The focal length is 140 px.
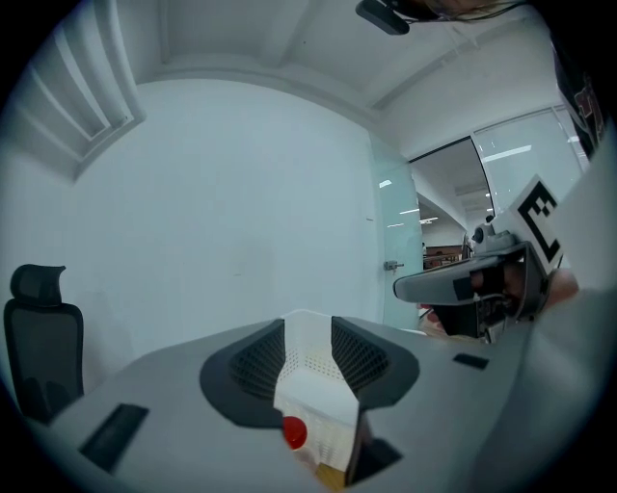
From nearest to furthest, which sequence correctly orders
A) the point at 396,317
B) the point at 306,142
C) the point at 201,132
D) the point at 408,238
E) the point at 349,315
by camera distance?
the point at 201,132 < the point at 306,142 < the point at 349,315 < the point at 396,317 < the point at 408,238

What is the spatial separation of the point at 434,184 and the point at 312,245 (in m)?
3.60

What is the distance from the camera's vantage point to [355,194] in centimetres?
114.5

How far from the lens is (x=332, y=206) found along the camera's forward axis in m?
1.03

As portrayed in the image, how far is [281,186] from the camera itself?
855 millimetres

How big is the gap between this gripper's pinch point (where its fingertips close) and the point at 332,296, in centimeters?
94.3

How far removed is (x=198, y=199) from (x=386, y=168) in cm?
167.6

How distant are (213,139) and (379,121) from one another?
243.9 centimetres

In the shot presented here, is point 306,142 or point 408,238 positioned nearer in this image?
point 306,142

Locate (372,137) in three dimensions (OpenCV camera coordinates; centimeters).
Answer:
(68.7, -117.9, 126.9)

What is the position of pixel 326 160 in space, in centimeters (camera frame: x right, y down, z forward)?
(13.8, -67.2, 102.5)

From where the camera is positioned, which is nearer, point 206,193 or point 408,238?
point 206,193

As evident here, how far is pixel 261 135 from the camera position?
0.80 m

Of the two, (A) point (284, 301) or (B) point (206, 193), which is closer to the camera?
(B) point (206, 193)

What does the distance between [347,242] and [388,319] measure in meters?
0.84

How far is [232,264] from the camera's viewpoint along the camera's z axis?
715 mm

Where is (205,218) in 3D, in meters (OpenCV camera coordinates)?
(-0.532, -0.150, 0.659)

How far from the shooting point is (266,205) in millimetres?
811

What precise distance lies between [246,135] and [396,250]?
156.5 cm

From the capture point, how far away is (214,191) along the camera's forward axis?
67.8cm

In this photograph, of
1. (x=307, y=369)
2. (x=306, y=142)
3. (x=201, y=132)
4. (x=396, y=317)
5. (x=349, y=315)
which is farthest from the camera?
(x=396, y=317)

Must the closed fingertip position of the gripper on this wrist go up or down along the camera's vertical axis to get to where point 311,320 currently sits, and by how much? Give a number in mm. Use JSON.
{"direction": "down", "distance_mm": 164}

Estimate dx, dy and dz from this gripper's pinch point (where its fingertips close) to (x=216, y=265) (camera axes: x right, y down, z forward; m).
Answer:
(-0.482, 0.042, 0.566)

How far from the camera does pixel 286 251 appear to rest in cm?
85.6

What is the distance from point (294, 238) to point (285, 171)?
437mm

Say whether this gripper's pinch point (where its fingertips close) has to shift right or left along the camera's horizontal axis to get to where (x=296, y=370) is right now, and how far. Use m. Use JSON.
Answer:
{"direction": "left", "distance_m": 0.046}

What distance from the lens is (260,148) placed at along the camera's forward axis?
0.80 meters
